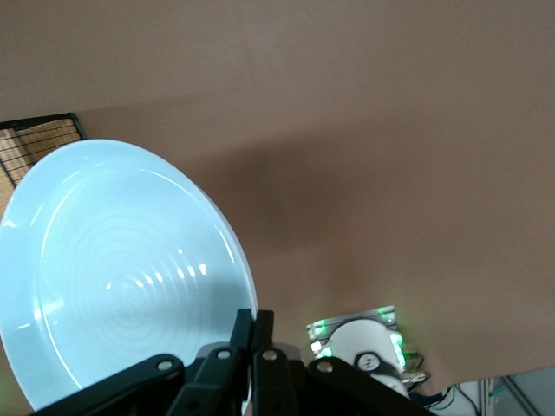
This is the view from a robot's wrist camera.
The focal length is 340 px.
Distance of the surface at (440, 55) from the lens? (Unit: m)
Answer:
0.550 meters.
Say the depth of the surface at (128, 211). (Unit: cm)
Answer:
18.9 centimeters.
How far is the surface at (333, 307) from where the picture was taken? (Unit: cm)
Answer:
73.8 centimeters.
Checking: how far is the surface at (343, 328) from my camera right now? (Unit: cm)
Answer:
72.4 centimeters.
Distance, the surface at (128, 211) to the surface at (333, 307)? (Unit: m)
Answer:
0.624 meters.
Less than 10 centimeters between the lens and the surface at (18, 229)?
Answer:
No.
